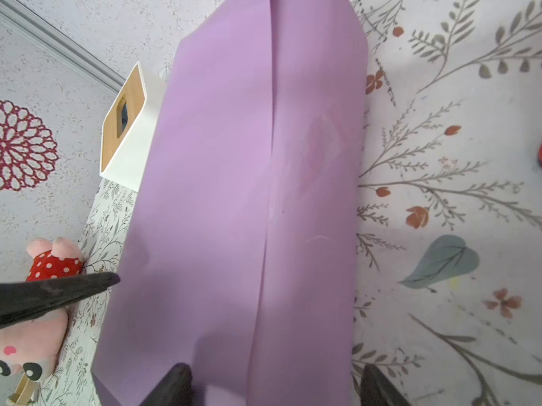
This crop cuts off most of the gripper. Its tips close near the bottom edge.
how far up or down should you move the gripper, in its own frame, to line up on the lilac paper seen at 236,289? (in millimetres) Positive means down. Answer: -30
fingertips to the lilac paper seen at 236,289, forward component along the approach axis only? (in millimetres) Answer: 11
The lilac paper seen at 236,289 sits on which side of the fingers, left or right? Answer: left
